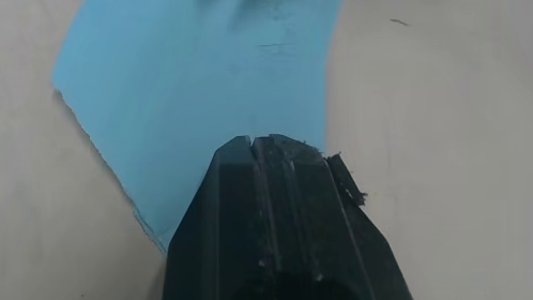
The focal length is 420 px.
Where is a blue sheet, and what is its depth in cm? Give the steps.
Pixel: (195, 48)
Endpoints: (60, 56), (325, 120)
Apparent size = √((325 − 60)² + (120 − 56)²) = 273 px
True size ≈ 7.5 cm
Distance from the camera = focal length × true size / apparent size = 420 × 7.5 / 273 = 11.5 cm
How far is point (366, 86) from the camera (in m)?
0.117
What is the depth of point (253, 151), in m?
0.076
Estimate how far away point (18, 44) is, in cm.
12.4
